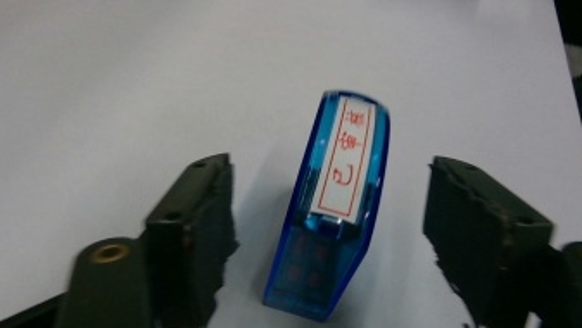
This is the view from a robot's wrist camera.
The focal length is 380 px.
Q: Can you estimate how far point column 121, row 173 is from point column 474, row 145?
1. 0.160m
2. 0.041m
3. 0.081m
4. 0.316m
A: 1
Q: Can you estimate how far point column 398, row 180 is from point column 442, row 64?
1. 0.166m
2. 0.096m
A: 2
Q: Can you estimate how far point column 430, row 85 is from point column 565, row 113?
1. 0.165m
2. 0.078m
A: 2
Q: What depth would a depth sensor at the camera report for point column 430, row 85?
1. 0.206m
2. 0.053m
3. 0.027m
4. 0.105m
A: 1
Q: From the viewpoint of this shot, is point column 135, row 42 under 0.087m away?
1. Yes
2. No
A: 2
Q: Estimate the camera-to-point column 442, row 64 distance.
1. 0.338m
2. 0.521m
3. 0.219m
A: 3
